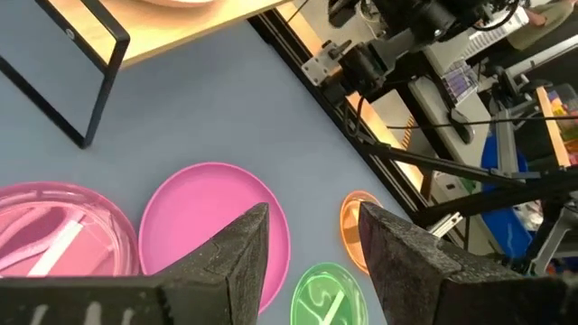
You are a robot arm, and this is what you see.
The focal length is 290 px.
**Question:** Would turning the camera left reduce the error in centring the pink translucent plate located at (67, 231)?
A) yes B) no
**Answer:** A

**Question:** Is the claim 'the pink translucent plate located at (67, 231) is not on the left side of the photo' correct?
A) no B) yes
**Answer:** A

